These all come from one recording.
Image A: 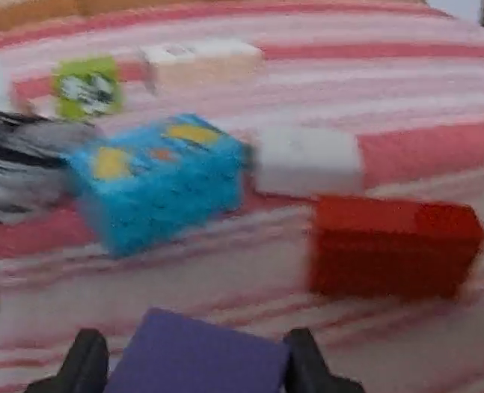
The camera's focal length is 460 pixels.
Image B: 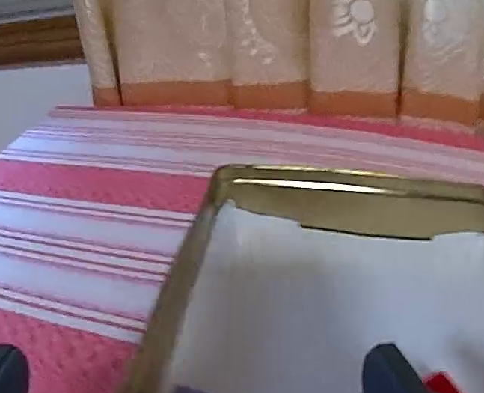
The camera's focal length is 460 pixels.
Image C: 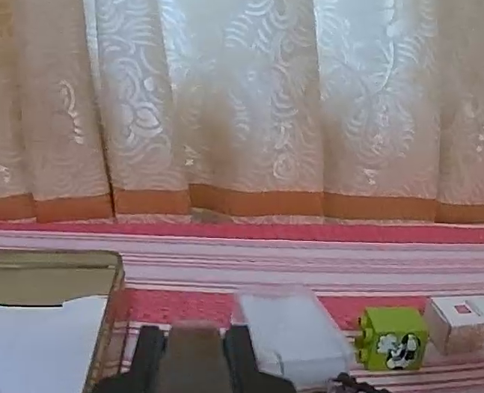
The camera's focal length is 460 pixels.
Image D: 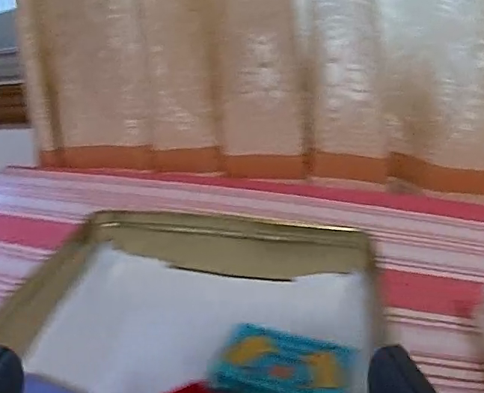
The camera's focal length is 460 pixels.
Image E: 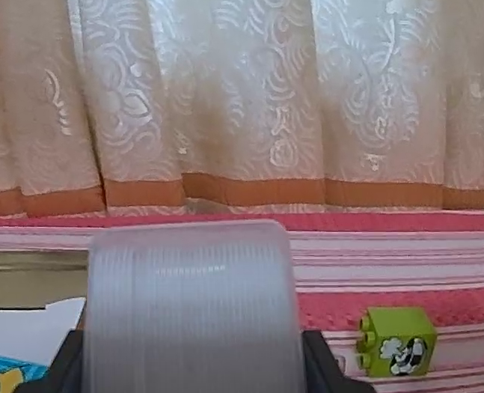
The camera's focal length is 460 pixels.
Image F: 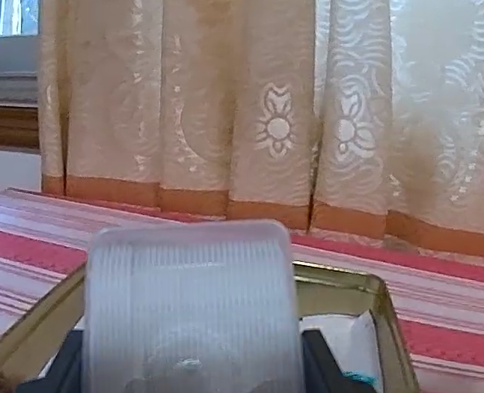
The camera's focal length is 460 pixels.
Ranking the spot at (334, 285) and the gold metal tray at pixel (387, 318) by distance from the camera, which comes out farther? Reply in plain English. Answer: The spot at (334, 285) is deeper.
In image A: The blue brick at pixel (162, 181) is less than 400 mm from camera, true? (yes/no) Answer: yes
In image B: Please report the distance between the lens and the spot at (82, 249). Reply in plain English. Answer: That's 294 mm.
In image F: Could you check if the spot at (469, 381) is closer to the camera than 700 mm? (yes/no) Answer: yes
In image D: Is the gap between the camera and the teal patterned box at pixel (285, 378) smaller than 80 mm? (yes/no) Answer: no
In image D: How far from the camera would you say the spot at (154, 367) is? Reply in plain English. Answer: The depth is 239 mm.
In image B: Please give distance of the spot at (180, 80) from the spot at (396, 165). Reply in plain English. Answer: That's roughly 244 mm.
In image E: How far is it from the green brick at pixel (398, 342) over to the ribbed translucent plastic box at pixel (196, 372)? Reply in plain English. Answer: Straight line: 181 mm.
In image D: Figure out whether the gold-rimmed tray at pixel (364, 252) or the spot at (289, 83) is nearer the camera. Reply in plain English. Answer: The gold-rimmed tray at pixel (364, 252) is closer.
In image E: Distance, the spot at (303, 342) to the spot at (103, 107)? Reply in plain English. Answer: Straight line: 395 mm.
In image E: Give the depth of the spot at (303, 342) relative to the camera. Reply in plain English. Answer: The depth is 106 mm.
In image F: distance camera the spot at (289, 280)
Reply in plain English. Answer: Depth: 114 mm.
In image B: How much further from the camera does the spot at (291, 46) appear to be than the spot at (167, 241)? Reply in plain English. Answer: Depth difference is 141 mm.
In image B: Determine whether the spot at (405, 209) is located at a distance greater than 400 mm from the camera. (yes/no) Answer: no
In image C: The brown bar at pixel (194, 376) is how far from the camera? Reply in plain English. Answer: The depth is 91 mm.
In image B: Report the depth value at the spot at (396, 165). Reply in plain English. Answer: Roughly 391 mm from the viewpoint.
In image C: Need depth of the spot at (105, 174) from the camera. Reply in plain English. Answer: It's roughly 502 mm from the lens.
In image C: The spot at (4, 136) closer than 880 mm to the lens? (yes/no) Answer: yes
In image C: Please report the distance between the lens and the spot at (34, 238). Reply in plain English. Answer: Approximately 462 mm.
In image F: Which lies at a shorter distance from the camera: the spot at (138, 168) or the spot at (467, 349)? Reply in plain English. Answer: Should be the spot at (467, 349).
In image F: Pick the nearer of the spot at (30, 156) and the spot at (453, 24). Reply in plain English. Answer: Closer: the spot at (453, 24)
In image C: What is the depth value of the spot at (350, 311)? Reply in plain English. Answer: About 347 mm from the camera.
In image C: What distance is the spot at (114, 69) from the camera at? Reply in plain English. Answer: That's 448 mm.
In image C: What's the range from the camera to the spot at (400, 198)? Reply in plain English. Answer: Roughly 546 mm.
